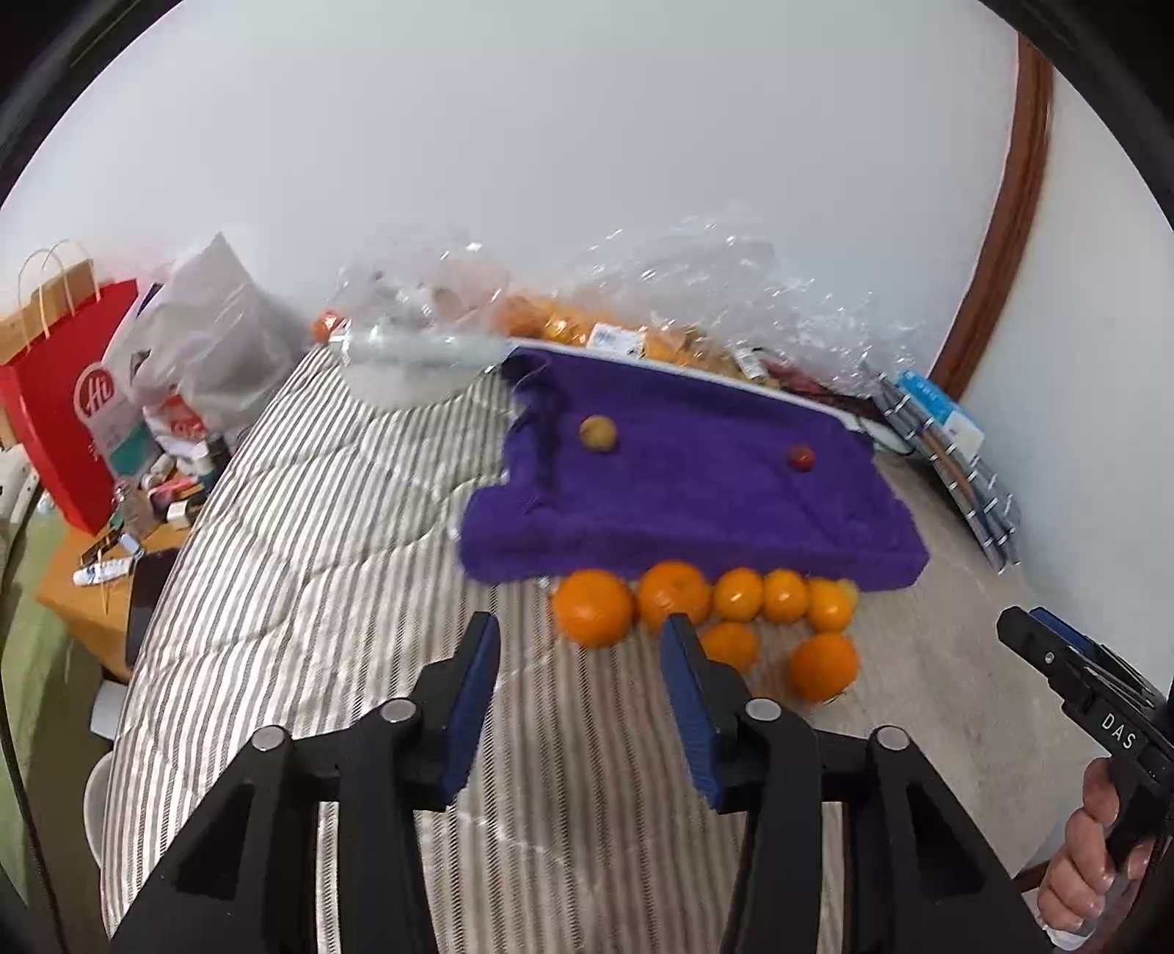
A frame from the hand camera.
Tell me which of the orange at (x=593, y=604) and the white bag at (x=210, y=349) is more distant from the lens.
My answer is the white bag.
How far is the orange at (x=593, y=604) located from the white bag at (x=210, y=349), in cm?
Roughly 46.1 cm.
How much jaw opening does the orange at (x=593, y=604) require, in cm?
Best guess: 4.2 cm.
